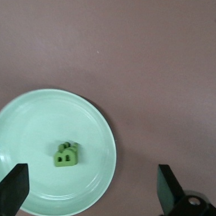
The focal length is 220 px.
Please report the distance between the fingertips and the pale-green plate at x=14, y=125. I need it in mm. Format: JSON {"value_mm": 234}
